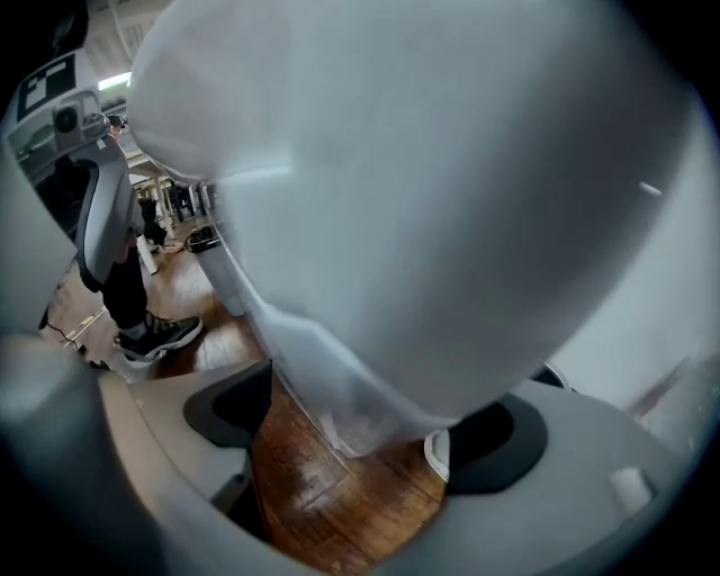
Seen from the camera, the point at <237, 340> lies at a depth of 0.408 meters.
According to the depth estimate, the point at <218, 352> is 0.375 meters from the camera.
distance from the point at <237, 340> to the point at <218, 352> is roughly 0.068 meters
